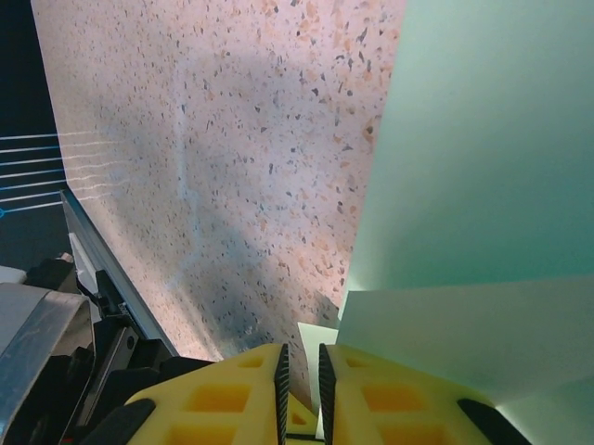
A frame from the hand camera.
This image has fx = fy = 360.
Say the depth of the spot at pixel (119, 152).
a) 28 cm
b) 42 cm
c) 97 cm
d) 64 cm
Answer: a
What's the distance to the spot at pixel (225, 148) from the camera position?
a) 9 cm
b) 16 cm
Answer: b
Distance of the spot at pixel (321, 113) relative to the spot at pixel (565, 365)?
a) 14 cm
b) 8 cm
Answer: b
